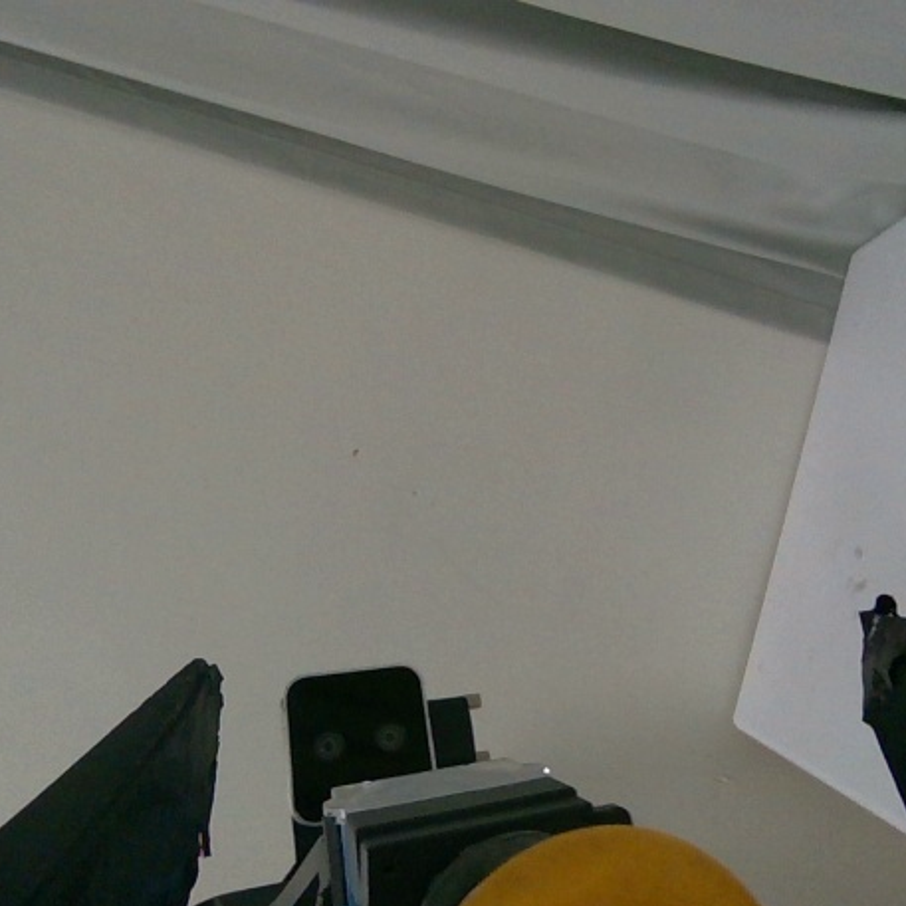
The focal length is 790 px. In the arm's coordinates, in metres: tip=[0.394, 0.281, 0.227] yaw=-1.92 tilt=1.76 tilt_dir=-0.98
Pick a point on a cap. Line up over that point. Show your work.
Cap: at (613, 899)
Spot straight below the gripper: right of the picture
Offset right in the picture ≈ -0.015 m
Offset up in the picture ≈ -0.032 m
Picture right, in the arm's axes = (cos(yaw), sin(yaw)) = (cos(-1.92), sin(-1.92)) = (-0.342, -0.940)
Picture up, in the arm's axes = (-sin(yaw), cos(yaw)) = (0.940, -0.342)
Move = offset right × picture right + offset up × picture up = -0.015 × (-0.342, -0.940) + (-0.032) × (0.940, -0.342) = (-0.025, 0.025) m
Goal = tip + move = (0.394, 0.281) + (-0.025, 0.025) = (0.369, 0.306) m
Length of the move = √((-0.025)² + 0.025²) = 0.035 m
Lined up to begin with (within 0.02 m)? 0.035 ≥ 0.02, so no
